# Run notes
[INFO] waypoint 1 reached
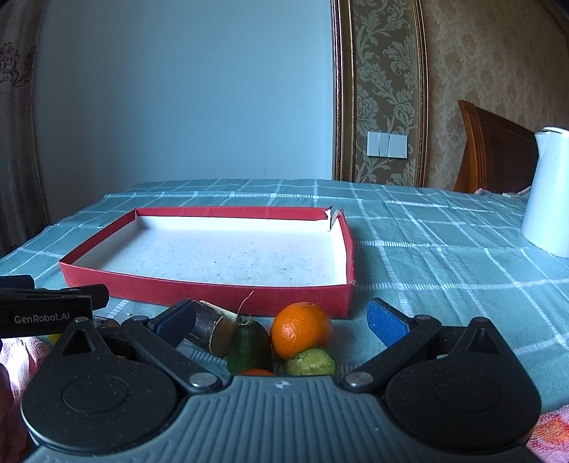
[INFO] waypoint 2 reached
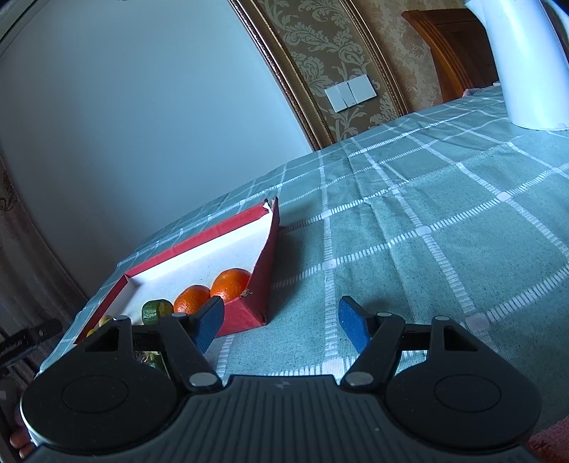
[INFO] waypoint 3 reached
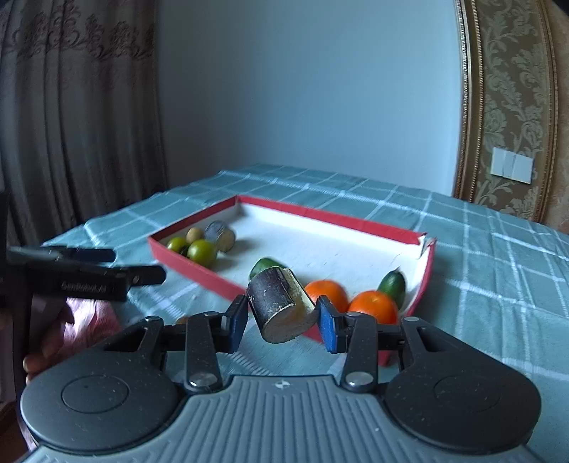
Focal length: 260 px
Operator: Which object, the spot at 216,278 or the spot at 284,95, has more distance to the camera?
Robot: The spot at 284,95
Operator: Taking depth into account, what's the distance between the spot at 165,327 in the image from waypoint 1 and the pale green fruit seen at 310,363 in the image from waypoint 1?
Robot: 86 millimeters
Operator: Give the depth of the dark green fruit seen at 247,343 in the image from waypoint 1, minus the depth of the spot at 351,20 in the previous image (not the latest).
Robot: -538 millimeters
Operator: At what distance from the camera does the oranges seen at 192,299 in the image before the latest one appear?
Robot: 228 millimeters
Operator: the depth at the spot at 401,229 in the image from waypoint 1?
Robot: 399 millimeters
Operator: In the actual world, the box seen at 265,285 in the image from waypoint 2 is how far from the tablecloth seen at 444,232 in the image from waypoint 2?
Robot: 164 millimeters
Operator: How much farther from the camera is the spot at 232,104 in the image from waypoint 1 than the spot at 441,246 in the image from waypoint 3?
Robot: 479 millimeters
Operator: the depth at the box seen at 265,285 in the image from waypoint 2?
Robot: 236 millimeters
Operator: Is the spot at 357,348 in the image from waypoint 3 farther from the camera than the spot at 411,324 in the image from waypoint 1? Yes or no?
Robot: No
